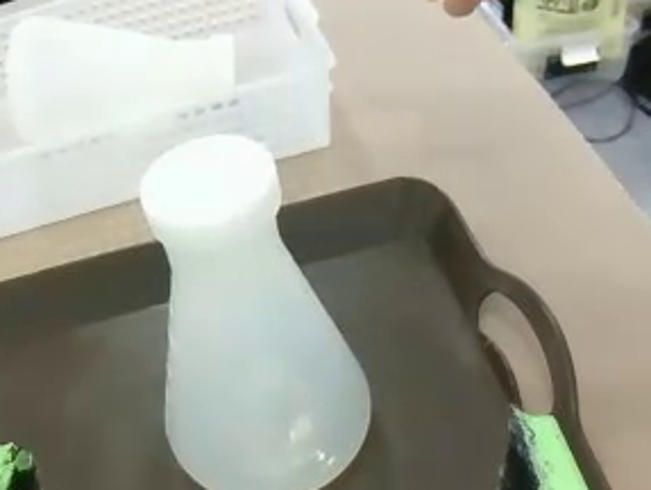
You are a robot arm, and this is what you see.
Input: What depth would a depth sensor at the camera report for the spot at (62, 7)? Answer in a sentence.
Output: From where the picture was taken, the spot at (62, 7) is about 0.638 m away.
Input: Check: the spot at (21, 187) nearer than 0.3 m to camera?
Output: No
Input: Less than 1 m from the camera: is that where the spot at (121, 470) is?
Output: Yes
